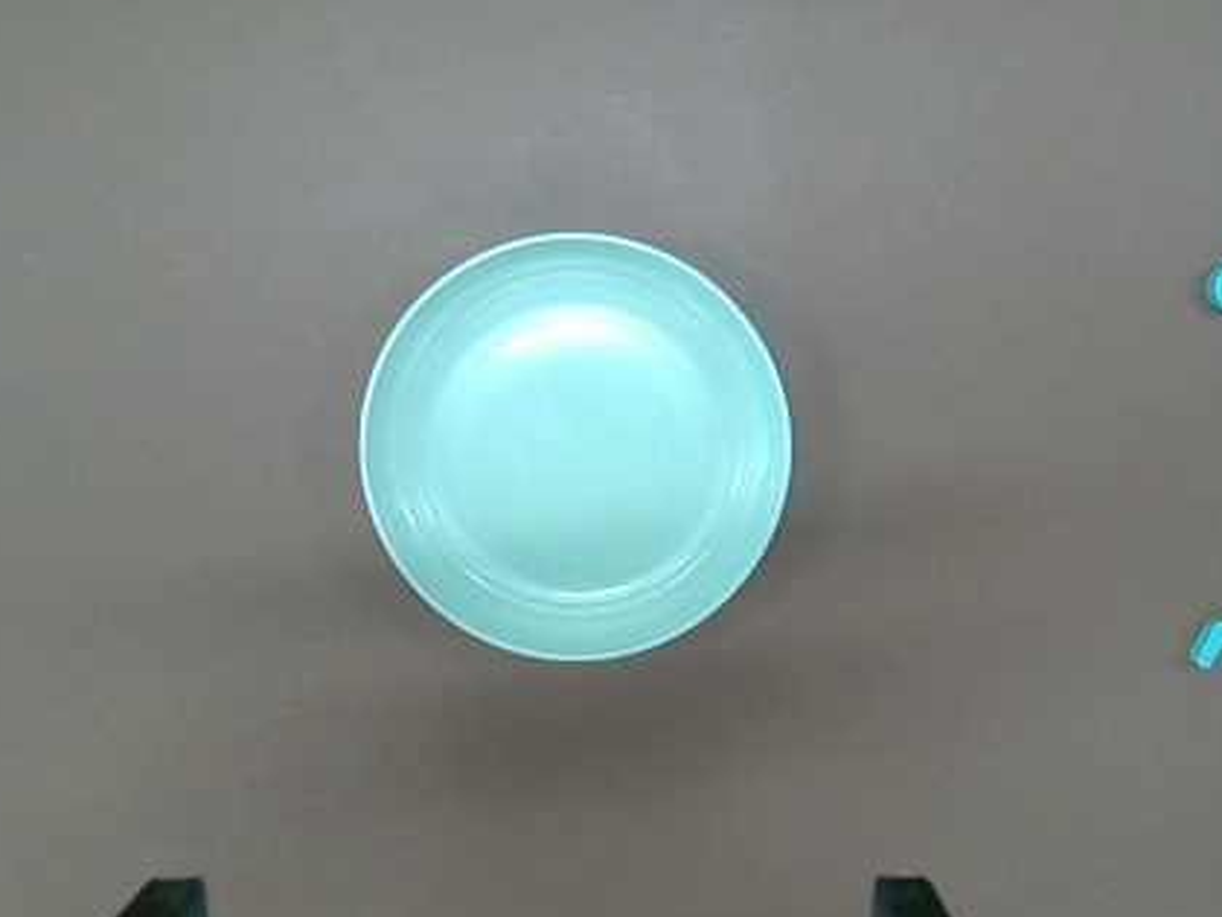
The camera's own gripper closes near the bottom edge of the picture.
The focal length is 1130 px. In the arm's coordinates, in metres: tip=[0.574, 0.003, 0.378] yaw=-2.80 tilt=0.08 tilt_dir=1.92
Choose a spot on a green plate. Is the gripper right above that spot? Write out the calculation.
Green plate: at (577, 432)
Going straight down, the gripper lands at: (591, 478)
Gap right in the picture ~ -0.006 m
Gap up in the picture ~ 0.022 m
Picture right, in the arm's axes = (cos(yaw), sin(yaw)) = (cos(-2.80), sin(-2.80)) = (-0.942, -0.335)
Picture up, in the arm's axes = (-sin(yaw), cos(yaw)) = (0.335, -0.942)
Move = gap right * picture right + gap up * picture up = -0.006 * (-0.942, -0.335) + 0.022 * (0.335, -0.942) = (0.013, -0.019) m
Target = tip + move = (0.574, 0.003) + (0.013, -0.019) = (0.587, -0.016) m
Distance to move = sqrt(0.013**2 + (-0.019)**2) = 0.023 m
Lined up (within 0.02 m)? 0.023 >= 0.02, so no
